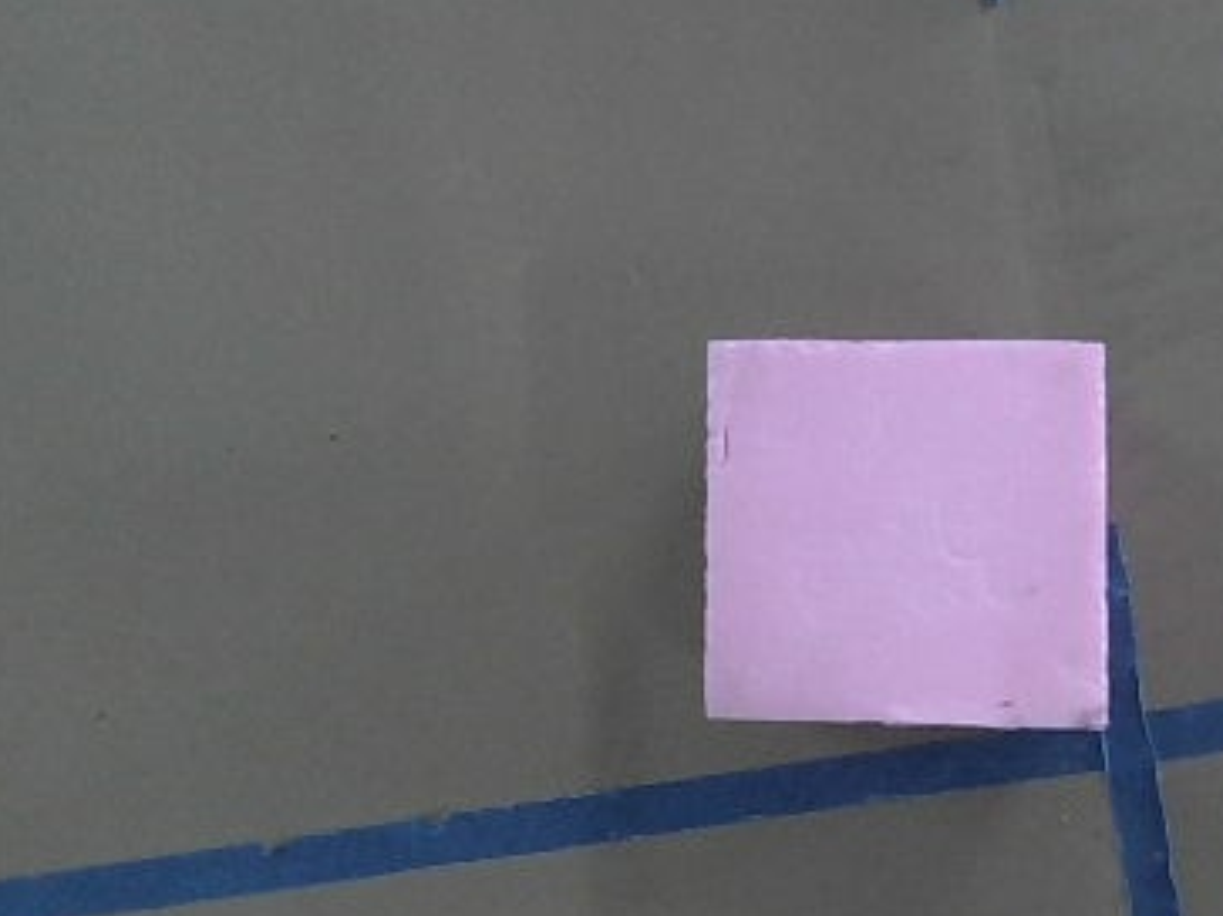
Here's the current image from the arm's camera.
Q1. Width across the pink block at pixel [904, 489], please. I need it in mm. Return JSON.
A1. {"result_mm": 60}

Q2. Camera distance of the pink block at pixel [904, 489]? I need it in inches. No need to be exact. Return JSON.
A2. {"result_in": 9}

